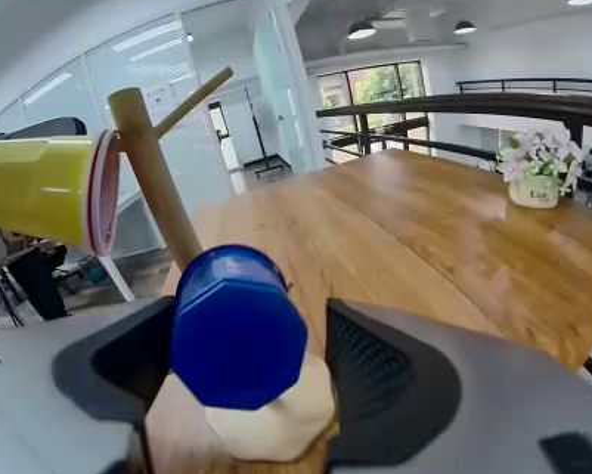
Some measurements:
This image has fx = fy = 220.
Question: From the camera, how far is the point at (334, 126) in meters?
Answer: 5.05 metres.

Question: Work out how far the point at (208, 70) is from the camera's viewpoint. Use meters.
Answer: 2.22 metres.

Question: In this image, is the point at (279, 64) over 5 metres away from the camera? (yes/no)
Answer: No.

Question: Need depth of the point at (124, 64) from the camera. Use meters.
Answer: 1.40 metres.

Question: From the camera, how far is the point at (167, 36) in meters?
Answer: 1.40 metres.

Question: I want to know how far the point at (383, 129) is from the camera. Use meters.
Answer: 6.06 metres.

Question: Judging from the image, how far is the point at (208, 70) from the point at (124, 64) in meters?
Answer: 1.12 metres.

